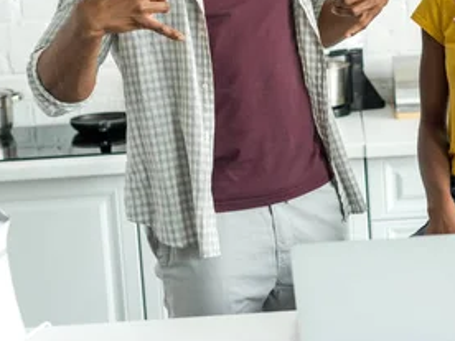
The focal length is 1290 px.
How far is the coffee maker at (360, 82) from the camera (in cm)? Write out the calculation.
Endpoints: (349, 48), (361, 111)
True size ≈ 18.0 cm
Apparent size = sqrt((361 - 349)^2 + (111 - 48)^2) = 64 px
Depth = focal length * true size / apparent size = 1290 * 18.0 / 64 = 362.8 cm
